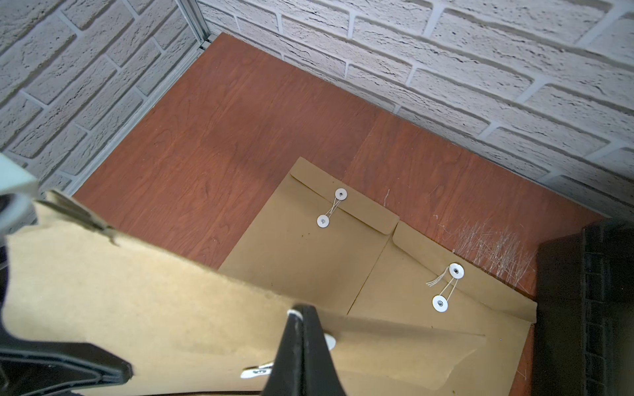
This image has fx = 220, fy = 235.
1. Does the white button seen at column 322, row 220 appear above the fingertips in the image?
yes
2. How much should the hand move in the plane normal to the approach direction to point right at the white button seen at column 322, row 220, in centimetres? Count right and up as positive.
(2.9, -15.2)
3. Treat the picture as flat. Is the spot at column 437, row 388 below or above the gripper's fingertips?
below
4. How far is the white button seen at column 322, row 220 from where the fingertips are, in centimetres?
34.6
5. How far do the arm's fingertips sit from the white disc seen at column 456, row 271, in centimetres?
40.3
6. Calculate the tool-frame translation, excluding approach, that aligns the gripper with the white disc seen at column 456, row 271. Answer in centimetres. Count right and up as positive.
(26.3, -19.9)
